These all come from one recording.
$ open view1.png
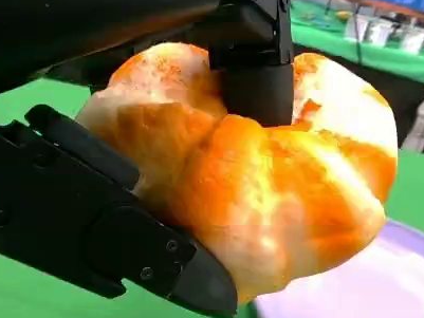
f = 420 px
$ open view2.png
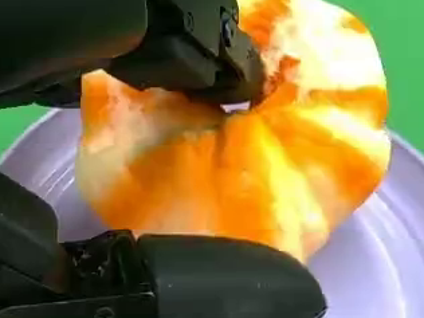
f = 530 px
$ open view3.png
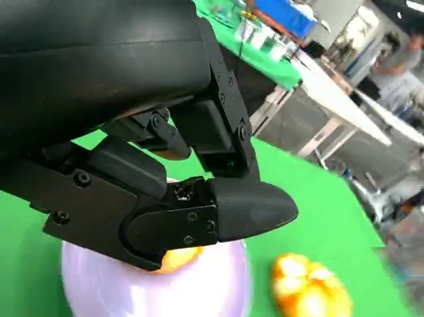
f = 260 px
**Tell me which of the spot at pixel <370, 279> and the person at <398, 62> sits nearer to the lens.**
The spot at pixel <370, 279>.

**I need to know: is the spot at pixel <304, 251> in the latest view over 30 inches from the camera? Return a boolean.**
False

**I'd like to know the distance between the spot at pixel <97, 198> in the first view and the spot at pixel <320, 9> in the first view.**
55.3 inches.

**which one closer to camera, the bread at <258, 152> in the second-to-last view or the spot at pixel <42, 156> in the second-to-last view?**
The bread at <258, 152> in the second-to-last view.

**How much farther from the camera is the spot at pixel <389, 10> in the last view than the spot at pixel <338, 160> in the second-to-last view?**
178.1 inches.

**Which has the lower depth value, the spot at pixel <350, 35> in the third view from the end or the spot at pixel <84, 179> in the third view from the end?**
The spot at pixel <84, 179> in the third view from the end.

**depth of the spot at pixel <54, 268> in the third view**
8.7 inches.

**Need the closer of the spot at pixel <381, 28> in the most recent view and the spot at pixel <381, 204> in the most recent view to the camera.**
The spot at pixel <381, 204> in the most recent view.

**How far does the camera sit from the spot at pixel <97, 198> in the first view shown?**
3.5 inches.

